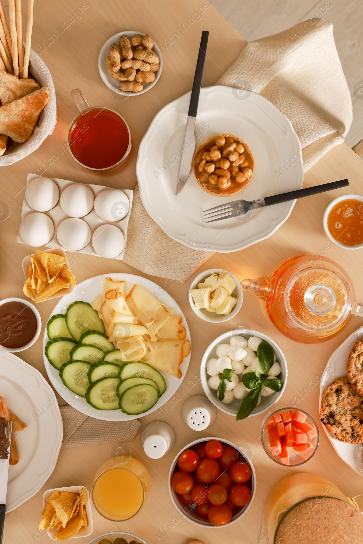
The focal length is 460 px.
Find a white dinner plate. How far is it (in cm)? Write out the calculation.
Pixel: (193, 198)
Edges: (152, 217), (286, 118)
Size in the image = sqrt((286 - 152)^2 + (217 - 118)^2) = 167 px
Physical size: about 23.6 cm
Distance from the camera = focal length * physical size / size in the image = 460 * 23.6 / 167 = 65.0 cm
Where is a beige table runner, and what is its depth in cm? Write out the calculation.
Pixel: (293, 94)
Edges: (141, 270), (332, 35)
Size in the image = sqrt((332 - 141)^2 + (270 - 35)^2) = 303 px
Physical size: about 42.5 cm
Distance from the camera = focal length * physical size / size in the image = 460 * 42.5 / 303 = 64.5 cm
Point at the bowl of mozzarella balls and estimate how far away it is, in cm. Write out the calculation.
Pixel: (239, 365)
Edges: (200, 367), (286, 375)
Size in the image = sqrt((286 - 200)^2 + (375 - 367)^2) = 86 px
Physical size: about 12.2 cm
Distance from the camera = focal length * physical size / size in the image = 460 * 12.2 / 86 = 65.3 cm
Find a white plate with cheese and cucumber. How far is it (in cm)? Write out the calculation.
Pixel: (101, 357)
Edges: (67, 294), (140, 416)
Size in the image = sqrt((140 - 67)^2 + (416 - 294)^2) = 142 px
Physical size: about 20.5 cm
Distance from the camera = focal length * physical size / size in the image = 460 * 20.5 / 142 = 66.4 cm
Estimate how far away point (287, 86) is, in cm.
64.1
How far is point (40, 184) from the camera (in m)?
0.628
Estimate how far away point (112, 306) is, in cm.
65.2
